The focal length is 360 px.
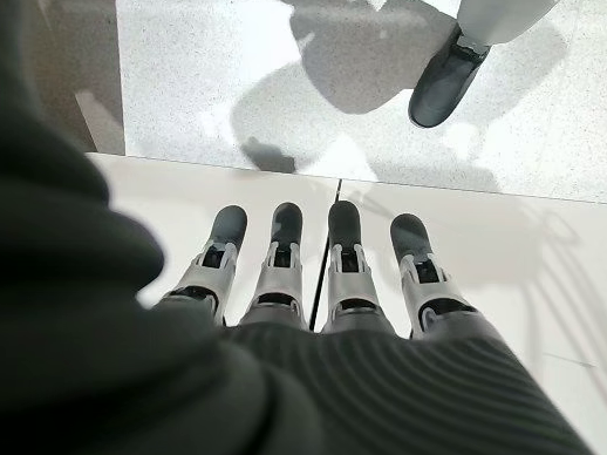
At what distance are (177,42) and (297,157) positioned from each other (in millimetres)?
260

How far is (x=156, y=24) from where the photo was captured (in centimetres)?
55.3

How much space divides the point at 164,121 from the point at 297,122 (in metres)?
0.22

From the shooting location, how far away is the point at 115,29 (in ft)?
1.85

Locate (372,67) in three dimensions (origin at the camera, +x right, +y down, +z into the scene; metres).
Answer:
(0.102, -0.239, 0.535)

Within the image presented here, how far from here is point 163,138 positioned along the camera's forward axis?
1.948 feet

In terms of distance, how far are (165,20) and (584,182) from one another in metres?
0.66

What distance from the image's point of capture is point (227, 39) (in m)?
0.55

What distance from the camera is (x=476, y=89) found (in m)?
0.54

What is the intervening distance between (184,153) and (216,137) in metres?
0.06

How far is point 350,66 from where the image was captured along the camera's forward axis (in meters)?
0.54

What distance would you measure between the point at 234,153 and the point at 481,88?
382mm

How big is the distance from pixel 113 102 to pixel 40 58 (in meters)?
0.15

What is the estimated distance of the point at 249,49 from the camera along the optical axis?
1.793 feet

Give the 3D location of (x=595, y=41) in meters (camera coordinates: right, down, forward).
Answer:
(0.399, -0.256, 0.508)

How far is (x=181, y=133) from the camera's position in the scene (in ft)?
1.93

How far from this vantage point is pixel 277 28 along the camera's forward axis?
0.54 m

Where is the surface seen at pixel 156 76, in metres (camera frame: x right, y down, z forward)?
(-0.237, -0.244, 0.573)
